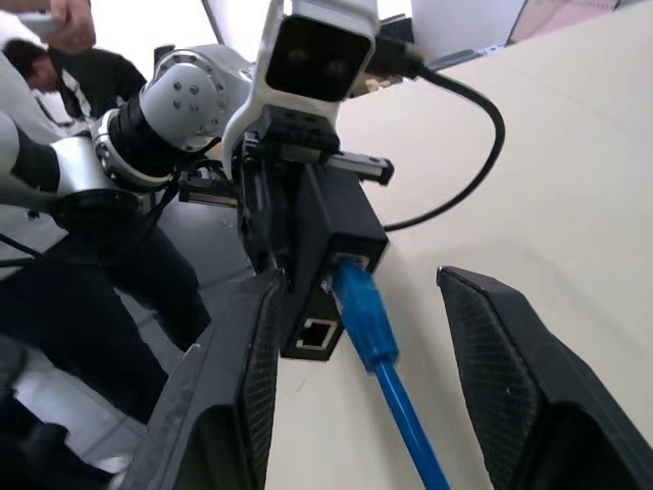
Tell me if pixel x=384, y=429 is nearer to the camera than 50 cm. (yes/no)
yes
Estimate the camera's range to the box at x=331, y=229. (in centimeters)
12.5 cm
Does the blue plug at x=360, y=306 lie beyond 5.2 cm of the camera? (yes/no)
yes
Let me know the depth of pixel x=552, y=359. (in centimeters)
6.4 cm
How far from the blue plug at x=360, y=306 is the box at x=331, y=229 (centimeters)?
2.9 cm
